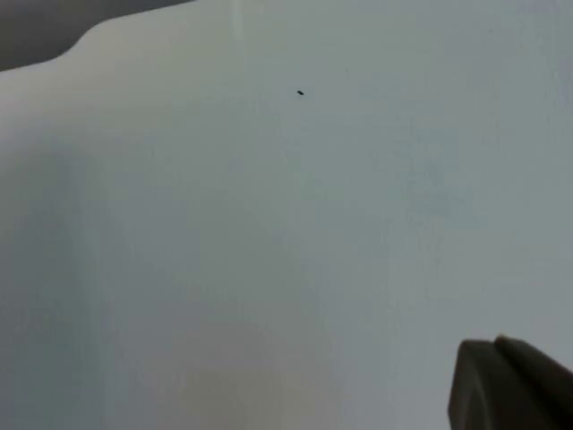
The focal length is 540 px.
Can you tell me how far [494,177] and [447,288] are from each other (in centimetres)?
9.8

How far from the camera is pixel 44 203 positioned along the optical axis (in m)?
0.443

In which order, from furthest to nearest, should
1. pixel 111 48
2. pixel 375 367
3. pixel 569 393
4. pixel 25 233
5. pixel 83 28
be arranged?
pixel 83 28 → pixel 111 48 → pixel 25 233 → pixel 375 367 → pixel 569 393

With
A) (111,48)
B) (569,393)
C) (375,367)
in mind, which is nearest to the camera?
(569,393)

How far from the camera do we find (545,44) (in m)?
0.463

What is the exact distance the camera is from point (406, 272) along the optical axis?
40.7 centimetres

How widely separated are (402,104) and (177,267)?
226 millimetres

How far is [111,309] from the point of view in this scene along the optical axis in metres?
0.411

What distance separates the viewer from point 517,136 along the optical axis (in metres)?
0.437

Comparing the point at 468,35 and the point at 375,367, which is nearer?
the point at 375,367

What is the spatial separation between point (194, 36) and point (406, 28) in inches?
7.30

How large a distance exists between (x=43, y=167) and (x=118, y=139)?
65 millimetres

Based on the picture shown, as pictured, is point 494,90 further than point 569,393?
Yes

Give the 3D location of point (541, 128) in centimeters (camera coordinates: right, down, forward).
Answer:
(20.3, -8.1, 43.8)

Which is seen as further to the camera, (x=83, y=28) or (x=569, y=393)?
(x=83, y=28)

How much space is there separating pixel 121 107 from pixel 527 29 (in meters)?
0.353

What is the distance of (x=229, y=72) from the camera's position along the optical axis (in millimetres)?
473

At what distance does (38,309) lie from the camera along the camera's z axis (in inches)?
16.30

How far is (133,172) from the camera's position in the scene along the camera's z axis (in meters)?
0.447

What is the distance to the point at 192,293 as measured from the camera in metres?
0.411

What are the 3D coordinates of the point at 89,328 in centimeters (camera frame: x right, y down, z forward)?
(-14.5, 7.2, 40.7)

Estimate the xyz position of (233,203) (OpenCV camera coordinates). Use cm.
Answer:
(-4.2, -2.1, 43.3)

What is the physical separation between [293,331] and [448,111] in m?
0.219
